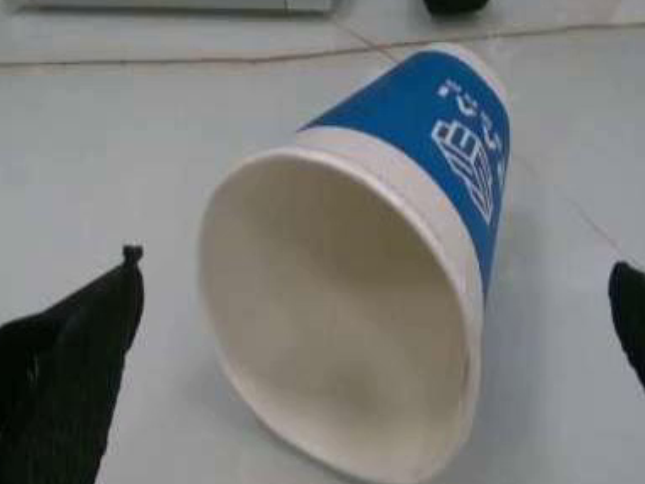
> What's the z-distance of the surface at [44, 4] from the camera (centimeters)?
Approximately 47.2 cm.
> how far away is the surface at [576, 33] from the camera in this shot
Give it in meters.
Approximately 0.349 m.
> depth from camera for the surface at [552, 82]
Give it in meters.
Approximately 0.314 m.
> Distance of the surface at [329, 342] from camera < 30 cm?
Yes.
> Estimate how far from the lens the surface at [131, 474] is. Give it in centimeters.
Approximately 18.4 cm.
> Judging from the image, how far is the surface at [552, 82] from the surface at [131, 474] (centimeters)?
Approximately 26.8 cm.
